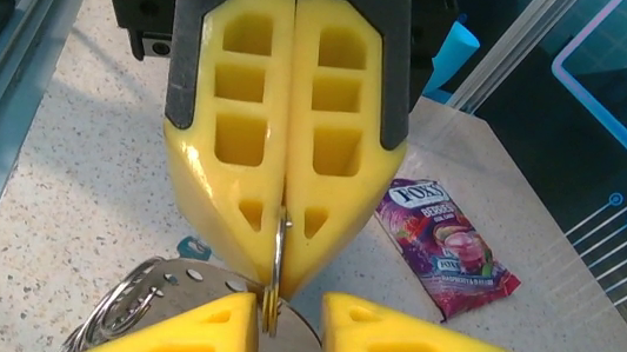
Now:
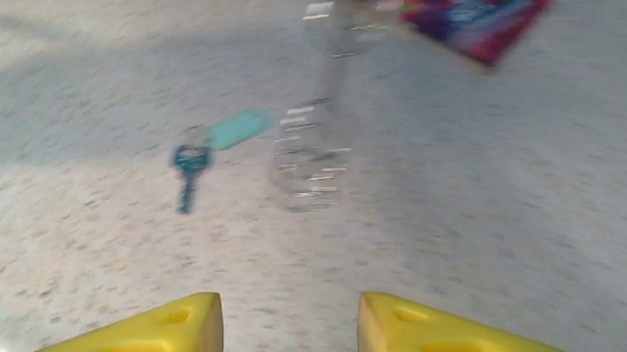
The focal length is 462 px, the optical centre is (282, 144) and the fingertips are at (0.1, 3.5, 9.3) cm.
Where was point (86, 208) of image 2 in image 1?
[95, 241]
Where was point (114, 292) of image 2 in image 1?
[79, 321]
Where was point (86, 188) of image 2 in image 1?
[104, 226]
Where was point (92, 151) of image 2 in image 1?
[123, 199]
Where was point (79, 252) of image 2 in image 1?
[70, 272]
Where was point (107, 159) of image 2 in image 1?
[131, 213]
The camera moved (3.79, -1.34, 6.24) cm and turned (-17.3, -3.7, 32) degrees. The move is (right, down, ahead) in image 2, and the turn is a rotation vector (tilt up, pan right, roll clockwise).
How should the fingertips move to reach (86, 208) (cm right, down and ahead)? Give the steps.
Match in image 1: (95, 241)
Lens distortion: small
With the camera's turn undone = (95, 241) rotated by (17.3, 3.7, -32) degrees = (173, 177)
Parallax in x = 173 - 86 = 87 px
Pixels from centre = 173 - 282 = -109 px
Depth = (focal length * move right - pixels from centre * move ahead) / parallax = (462 * 3.79 - (-109) * 6.24) / 87 = (1750.98 - (-680.16)) / 87 = 2431.14 / 87 = 27.9 cm
Right of the camera = (x - centre x) * depth / focal length = (86 - 282) * 27.9 / 462 = -11.8 cm
Down from the camera = (y - centre y) * depth / focal length = (208 - 144) * 27.9 / 462 = 3.9 cm
Offset = (right, down, depth) - fingertips = (-11.8, 3.9, 27.9) - (0.1, 3.5, 9.3) = (-11.9, 0.4, 18.6) cm
If I closed now, would that point be between the fingertips? no
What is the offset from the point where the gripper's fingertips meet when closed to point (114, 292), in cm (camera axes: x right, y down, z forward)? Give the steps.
Match in image 1: (79, 321)
Lens distortion: small
With the camera's turn undone = (79, 321) rotated by (17.3, 3.7, -32) degrees = (203, 241)
Parallax in x = 203 - 114 = 89 px
Pixels from centre = 203 - 282 = -79 px
Depth = (focal length * move right - pixels from centre * move ahead) / parallax = (462 * 3.79 - (-79) * 6.24) / 89 = (1750.98 - (-492.96)) / 89 = 2243.94 / 89 = 25.2 cm
Right of the camera = (x - centre x) * depth / focal length = (114 - 282) * 25.2 / 462 = -9.2 cm
Down from the camera = (y - centre y) * depth / focal length = (292 - 144) * 25.2 / 462 = 8.1 cm
Offset = (right, down, depth) - fingertips = (-9.2, 8.1, 25.2) - (0.1, 3.5, 9.3) = (-9.3, 4.6, 15.9) cm
If I closed now, would that point be between the fingertips? no
